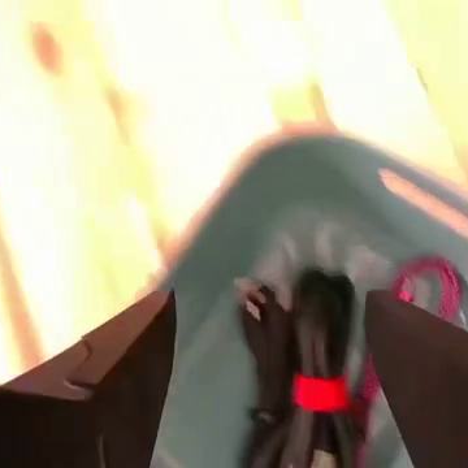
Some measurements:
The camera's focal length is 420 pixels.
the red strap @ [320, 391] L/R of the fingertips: right
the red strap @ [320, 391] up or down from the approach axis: down
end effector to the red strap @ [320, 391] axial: 7.1 centimeters
